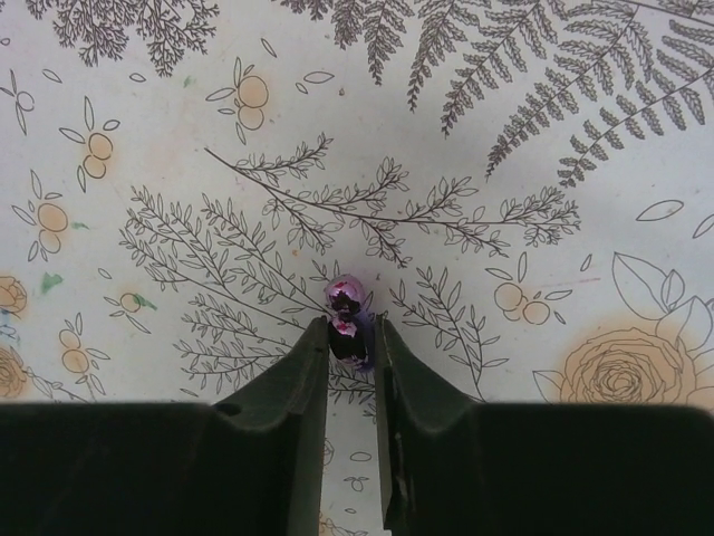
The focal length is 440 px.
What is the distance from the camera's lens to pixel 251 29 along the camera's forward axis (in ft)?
0.440

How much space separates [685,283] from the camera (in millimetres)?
132

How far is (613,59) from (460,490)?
4.95 inches

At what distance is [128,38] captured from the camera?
14.2 cm

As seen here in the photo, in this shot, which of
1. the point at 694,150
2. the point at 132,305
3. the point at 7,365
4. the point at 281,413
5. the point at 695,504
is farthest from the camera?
the point at 7,365

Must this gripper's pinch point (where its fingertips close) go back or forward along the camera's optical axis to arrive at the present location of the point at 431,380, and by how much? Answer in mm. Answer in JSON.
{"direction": "back", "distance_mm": 57}

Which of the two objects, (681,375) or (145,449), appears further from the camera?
(681,375)

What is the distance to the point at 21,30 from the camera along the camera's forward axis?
14.8cm

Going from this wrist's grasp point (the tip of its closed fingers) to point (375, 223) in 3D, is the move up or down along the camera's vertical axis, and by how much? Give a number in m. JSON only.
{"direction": "up", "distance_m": 0.035}

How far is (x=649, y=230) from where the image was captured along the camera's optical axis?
0.425 ft

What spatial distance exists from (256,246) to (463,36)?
3.65 inches

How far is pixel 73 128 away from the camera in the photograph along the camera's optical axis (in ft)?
0.506

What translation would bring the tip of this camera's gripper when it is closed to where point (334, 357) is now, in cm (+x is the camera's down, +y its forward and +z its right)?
(1.2, 1.1, -0.7)

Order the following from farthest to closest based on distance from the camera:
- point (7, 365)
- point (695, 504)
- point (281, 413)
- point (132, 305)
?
point (7, 365) > point (132, 305) > point (281, 413) > point (695, 504)

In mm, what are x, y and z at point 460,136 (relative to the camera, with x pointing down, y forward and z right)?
(-41, 132, 31)

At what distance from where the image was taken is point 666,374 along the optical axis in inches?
5.52

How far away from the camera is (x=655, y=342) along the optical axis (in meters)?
0.138

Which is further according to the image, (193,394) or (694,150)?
(193,394)

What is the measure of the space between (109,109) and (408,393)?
0.140 meters

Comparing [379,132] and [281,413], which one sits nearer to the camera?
[281,413]

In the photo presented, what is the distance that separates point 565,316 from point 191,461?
0.133 metres

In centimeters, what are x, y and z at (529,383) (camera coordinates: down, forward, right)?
(3.8, 15.0, 5.9)

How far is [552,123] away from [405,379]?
87mm

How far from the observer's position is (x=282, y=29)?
133 mm

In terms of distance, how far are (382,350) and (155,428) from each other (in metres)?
0.085

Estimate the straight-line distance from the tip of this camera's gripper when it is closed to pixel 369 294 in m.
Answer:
0.013

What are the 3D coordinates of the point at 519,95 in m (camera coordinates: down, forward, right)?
(-0.051, 0.126, 0.047)
